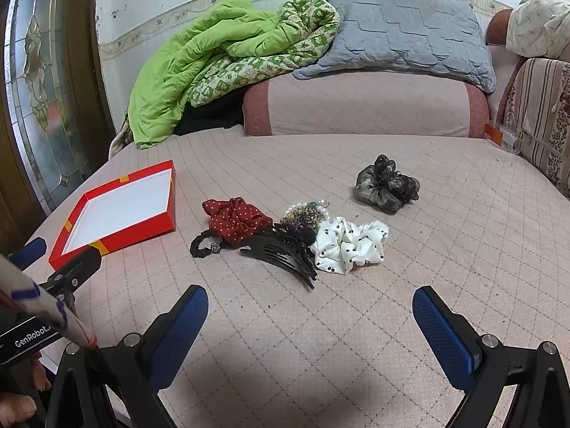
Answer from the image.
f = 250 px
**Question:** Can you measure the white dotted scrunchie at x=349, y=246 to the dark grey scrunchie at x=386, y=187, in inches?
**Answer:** Close to 6 inches.

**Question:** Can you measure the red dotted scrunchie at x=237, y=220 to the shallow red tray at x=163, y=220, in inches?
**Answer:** Close to 5 inches.

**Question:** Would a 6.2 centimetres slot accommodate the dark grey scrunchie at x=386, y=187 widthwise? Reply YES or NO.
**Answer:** NO

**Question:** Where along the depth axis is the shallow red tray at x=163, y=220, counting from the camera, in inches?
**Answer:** Maybe 12 inches.

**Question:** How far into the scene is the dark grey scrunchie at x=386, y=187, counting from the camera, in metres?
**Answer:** It's about 0.35 metres away.

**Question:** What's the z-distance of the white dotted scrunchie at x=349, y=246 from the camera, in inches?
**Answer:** It's roughly 10 inches from the lens.

